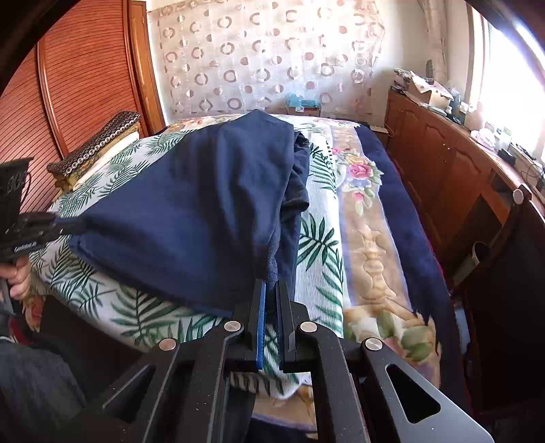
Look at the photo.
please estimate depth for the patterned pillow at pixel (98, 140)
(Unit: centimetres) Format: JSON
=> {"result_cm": 38.5}
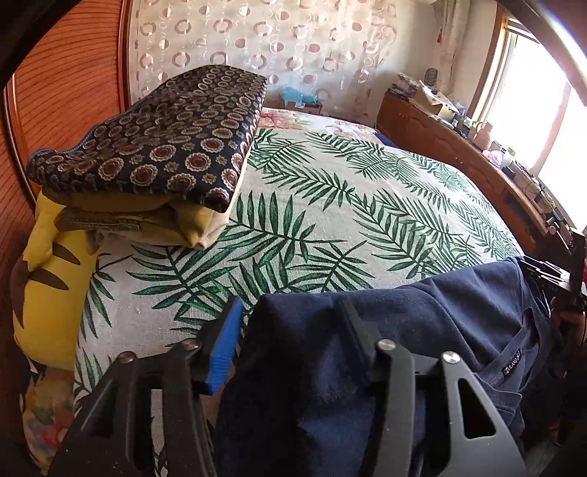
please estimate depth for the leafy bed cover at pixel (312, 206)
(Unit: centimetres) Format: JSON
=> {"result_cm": 22.0}
